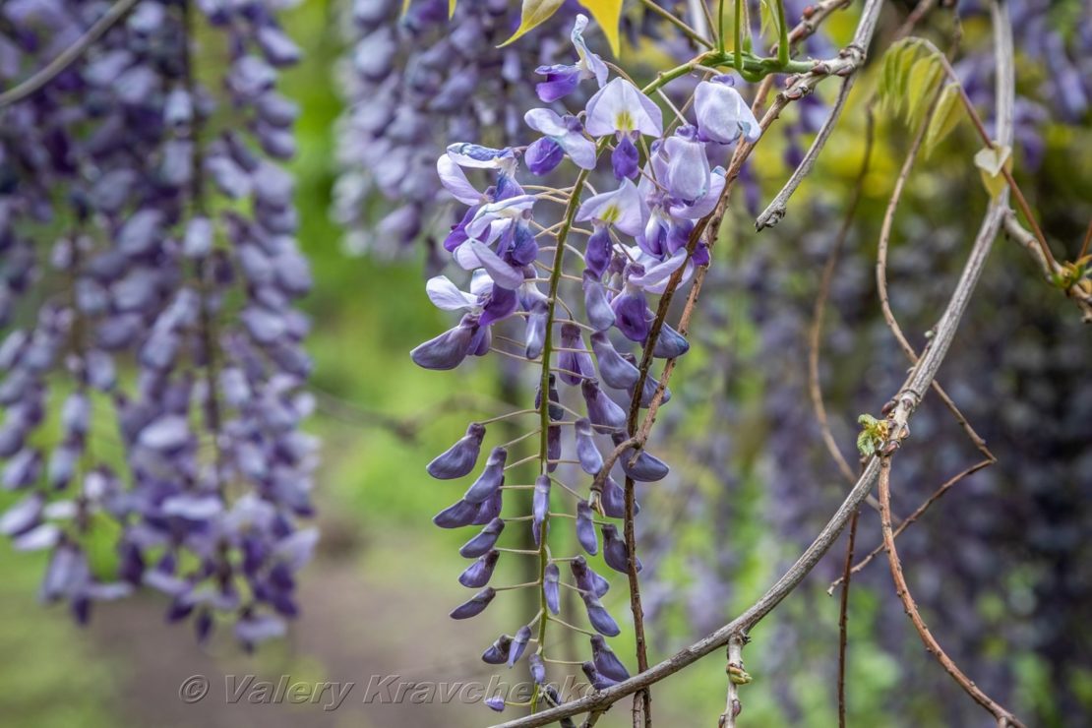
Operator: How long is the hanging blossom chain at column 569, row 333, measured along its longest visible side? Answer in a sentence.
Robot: Based on the photo, the length of the hanging blossom chain at column 569, row 333 is estimated at 21.9 cm.
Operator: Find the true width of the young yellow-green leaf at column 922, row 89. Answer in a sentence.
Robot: The real width of the young yellow-green leaf at column 922, row 89 is roughly 1.3 cm.
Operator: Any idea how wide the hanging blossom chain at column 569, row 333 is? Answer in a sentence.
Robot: The span of the hanging blossom chain at column 569, row 333 from edge to edge is 8.9 cm.
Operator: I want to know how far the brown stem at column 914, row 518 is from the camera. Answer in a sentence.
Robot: In this image, the depth of the brown stem at column 914, row 518 is roughly 57.8 cm.
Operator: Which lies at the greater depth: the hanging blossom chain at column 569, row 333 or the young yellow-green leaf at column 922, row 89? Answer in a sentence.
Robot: In this photo, of the hanging blossom chain at column 569, row 333 and the young yellow-green leaf at column 922, row 89, the more distant one is the young yellow-green leaf.
